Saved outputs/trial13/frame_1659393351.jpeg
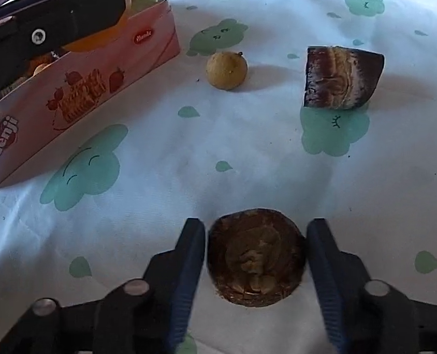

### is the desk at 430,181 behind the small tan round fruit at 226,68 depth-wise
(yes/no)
No.

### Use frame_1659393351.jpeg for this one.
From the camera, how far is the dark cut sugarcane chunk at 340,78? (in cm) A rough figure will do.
Estimated at 15 cm.

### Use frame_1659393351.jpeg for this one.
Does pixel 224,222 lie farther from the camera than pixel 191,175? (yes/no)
No.

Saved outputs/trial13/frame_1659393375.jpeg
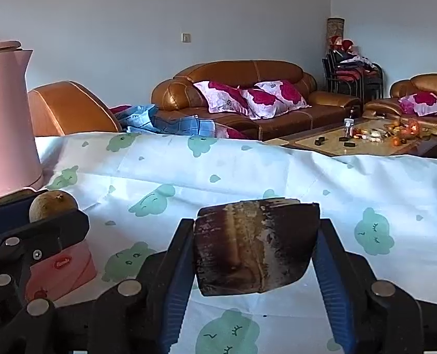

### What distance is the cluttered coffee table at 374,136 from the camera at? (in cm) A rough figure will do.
I'd estimate 178 cm.

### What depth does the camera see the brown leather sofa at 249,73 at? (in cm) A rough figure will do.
309 cm, roughly.

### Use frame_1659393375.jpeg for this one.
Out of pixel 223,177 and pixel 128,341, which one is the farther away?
That would be pixel 223,177.

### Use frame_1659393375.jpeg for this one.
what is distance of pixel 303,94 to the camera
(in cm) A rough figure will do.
Approximately 339 cm.

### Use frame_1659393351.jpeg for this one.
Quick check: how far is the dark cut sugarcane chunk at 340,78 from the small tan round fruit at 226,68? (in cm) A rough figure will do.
Roughly 7 cm in a straight line.

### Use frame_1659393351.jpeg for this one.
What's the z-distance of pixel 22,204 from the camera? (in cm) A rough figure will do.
About 17 cm from the camera.

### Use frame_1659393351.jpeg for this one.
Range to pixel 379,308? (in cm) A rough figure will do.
Close to 7 cm.

